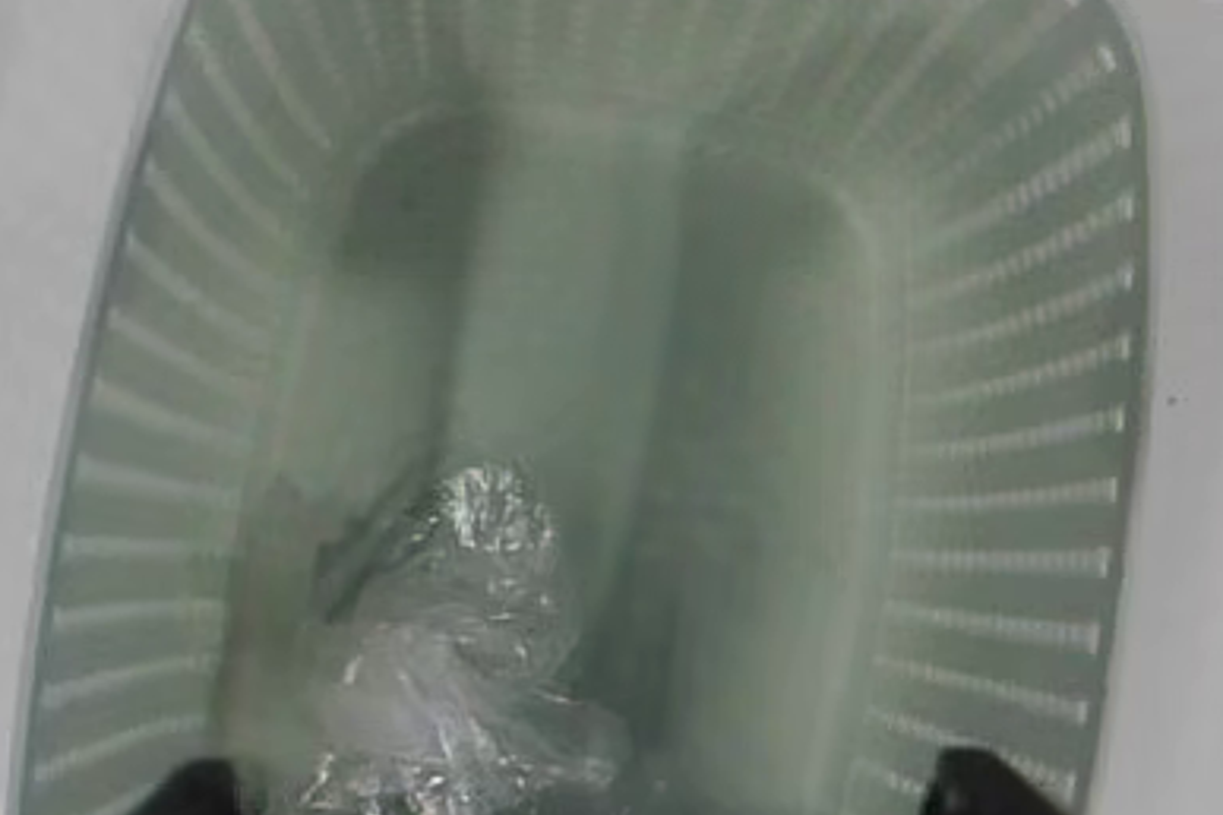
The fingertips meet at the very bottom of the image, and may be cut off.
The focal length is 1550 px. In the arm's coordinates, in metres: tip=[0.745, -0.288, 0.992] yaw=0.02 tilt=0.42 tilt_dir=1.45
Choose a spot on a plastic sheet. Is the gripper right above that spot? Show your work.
Plastic sheet: pixel (444, 693)
Going straight down, the gripper lands at: (505, 607)
Offset right in the image ~ -0.011 m
Offset up in the image ~ -0.015 m
Image right, in the arm's axes = (cos(yaw), sin(yaw)) = (cos(0.02), sin(0.02)) = (1.000, 0.020)
Image up, in the arm's axes = (-sin(yaw), cos(yaw)) = (-0.020, 1.000)
Move = offset right * image right + offset up * image up = -0.011 * (1.000, 0.020) + (-0.015) * (-0.020, 1.000) = (-0.011, -0.015) m
New position = tip + move = (0.745, -0.288) + (-0.011, -0.015) = (0.734, -0.303) m
Distance to move = sqrt((-0.011)**2 + (-0.015)**2) = 0.019 m
Lined up (within 0.02 m)? 0.019 < 0.02, so yes
